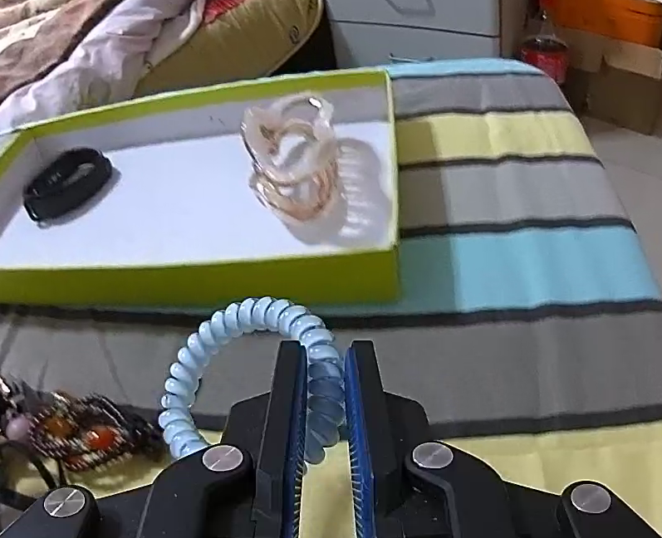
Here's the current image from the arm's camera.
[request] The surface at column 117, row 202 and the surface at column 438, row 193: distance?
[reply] The direct distance between the surface at column 117, row 202 and the surface at column 438, row 193 works out to 193 mm.
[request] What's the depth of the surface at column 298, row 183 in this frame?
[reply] Looking through the camera, the surface at column 298, row 183 is about 230 mm away.
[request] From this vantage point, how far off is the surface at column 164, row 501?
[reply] The camera's distance to the surface at column 164, row 501 comes out to 69 mm.
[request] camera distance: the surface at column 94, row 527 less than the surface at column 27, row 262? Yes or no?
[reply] Yes
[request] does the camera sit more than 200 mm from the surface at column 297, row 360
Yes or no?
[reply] No
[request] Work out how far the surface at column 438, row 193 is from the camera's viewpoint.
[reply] The camera is separated from the surface at column 438, row 193 by 263 mm.
